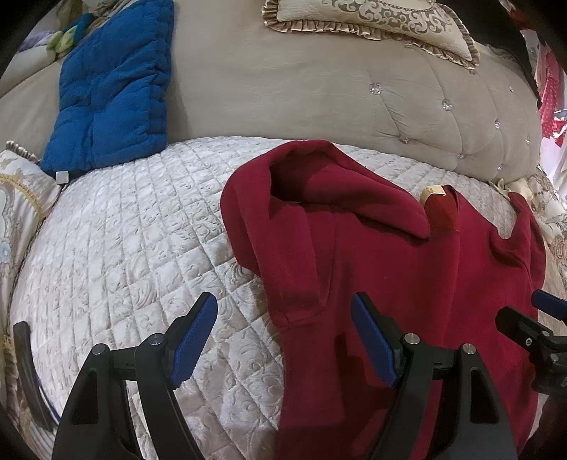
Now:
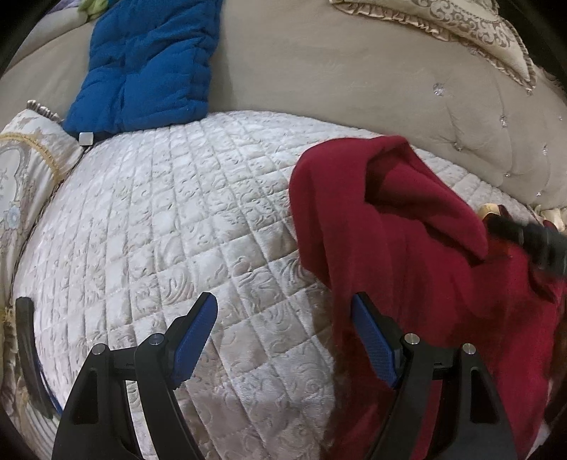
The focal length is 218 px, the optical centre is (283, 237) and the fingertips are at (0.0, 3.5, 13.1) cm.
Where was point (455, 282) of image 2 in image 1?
[394, 264]
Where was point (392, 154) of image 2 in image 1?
[317, 157]
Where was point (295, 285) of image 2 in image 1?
[236, 282]
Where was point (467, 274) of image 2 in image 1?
[409, 254]
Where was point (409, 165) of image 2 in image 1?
[338, 165]
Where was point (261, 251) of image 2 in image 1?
[208, 258]
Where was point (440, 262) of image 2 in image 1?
[372, 247]
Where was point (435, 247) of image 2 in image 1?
[370, 234]
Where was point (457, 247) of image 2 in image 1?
[394, 230]
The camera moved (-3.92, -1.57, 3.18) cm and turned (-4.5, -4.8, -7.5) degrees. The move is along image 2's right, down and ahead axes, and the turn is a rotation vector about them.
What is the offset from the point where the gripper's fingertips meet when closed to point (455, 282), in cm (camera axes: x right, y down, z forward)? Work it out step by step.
Match in image 1: (394, 264)
Lens distortion: too large to triangulate
Estimated depth ~ 14.5 cm
Right of the camera ~ 15.2 cm
Down from the camera ~ 4.0 cm
From the fingertips = (right, down, depth) - fingertips = (15.2, 4.0, 14.5) - (0.0, 3.5, 13.1) = (15.2, 0.5, 1.4) cm
Would closing now pinch that exact spot? no
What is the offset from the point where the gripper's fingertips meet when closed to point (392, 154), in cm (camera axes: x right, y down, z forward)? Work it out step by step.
Match in image 1: (317, 157)
Lens distortion: too large to triangulate
Estimated depth ~ 17.8 cm
Right of the camera ~ 10.3 cm
Down from the camera ~ -7.9 cm
From the fingertips = (right, down, depth) - fingertips = (10.3, -7.9, 17.8) - (0.0, 3.5, 13.1) = (10.3, -11.4, 4.7) cm
Would closing now pinch that exact spot? no
